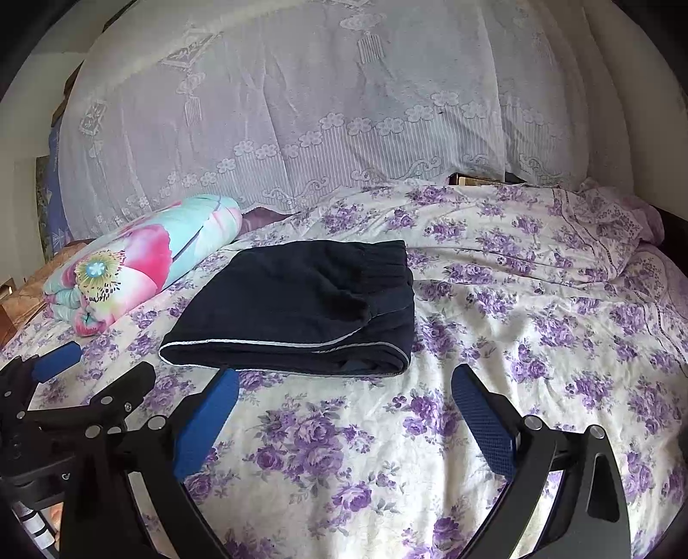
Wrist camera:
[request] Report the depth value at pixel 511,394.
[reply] 0.164m
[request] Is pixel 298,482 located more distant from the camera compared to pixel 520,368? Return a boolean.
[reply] false
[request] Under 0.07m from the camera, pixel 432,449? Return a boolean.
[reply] false
